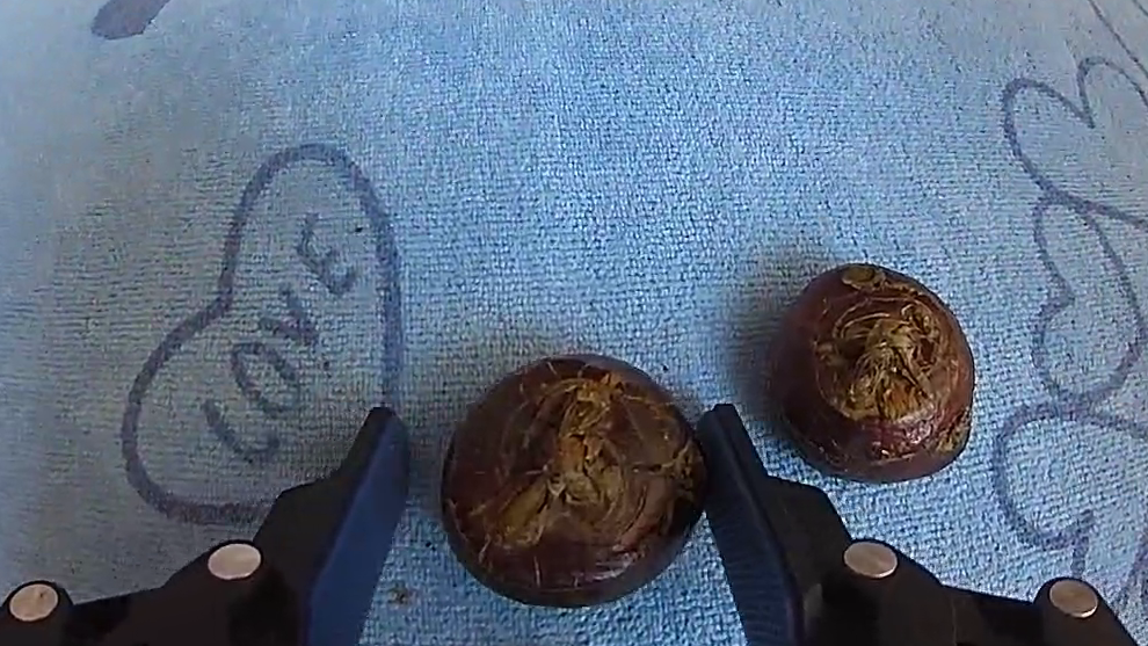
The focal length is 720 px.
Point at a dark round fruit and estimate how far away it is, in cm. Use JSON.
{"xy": [574, 471], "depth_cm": 10.0}
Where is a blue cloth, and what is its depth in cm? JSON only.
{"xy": [523, 37], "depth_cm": 17.4}
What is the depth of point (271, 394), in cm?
12.7
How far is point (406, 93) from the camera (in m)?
0.16
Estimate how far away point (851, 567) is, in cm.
7.4
